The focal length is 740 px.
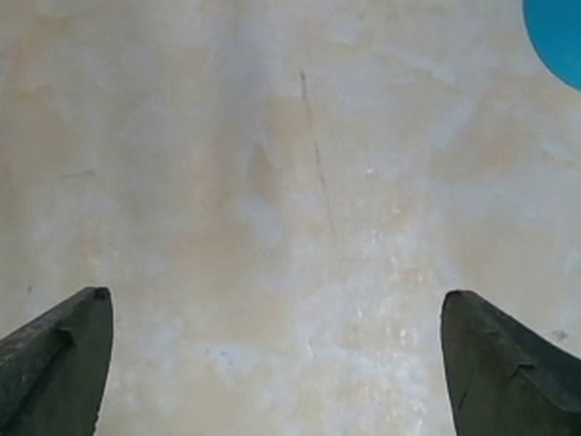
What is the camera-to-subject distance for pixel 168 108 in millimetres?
291

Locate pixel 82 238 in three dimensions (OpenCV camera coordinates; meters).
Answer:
(-0.083, 0.008, 0.294)

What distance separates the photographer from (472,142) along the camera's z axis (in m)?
0.299

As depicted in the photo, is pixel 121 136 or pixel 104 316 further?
pixel 121 136

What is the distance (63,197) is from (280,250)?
3.48 inches

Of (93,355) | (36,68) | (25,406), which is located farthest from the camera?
(36,68)

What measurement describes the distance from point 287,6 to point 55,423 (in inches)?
8.45

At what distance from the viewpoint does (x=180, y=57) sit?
290 mm

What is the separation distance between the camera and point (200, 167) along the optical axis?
29.4cm

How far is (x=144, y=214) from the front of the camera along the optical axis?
295 mm

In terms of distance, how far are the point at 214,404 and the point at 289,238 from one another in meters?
0.075

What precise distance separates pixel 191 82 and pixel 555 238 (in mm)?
162

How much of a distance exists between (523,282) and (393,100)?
0.092 metres

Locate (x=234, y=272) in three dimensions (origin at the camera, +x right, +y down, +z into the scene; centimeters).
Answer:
(-2.2, 2.2, 29.9)

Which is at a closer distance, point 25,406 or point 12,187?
point 25,406

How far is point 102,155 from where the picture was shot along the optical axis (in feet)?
0.957

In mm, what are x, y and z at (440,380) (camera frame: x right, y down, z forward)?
(62, 67, 308)

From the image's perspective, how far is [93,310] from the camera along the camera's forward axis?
0.434ft

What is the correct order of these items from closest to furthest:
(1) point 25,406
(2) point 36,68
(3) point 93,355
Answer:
(1) point 25,406 < (3) point 93,355 < (2) point 36,68

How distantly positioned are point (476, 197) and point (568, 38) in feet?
0.243

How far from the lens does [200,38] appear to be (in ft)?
0.949

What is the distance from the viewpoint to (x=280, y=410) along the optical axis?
0.305 meters

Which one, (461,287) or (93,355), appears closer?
(93,355)
